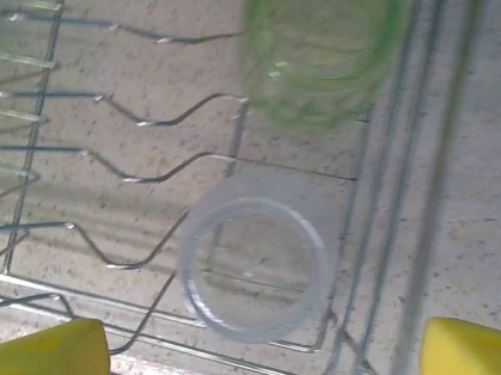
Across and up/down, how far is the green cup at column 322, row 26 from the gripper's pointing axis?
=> Right: 20 mm / up: 46 mm.
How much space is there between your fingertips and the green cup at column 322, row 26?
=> About 108 mm.
